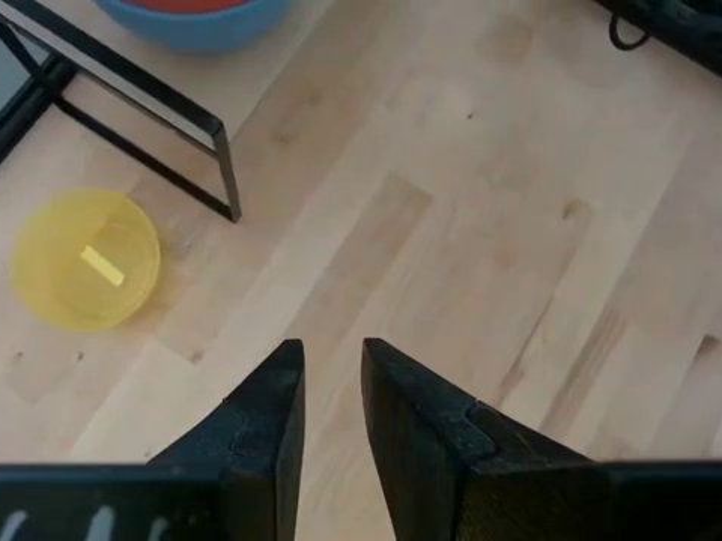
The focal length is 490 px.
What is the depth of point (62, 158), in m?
0.448
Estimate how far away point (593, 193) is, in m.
0.475
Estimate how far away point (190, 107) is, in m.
0.274
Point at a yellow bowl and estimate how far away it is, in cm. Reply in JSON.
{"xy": [87, 259], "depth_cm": 43.1}
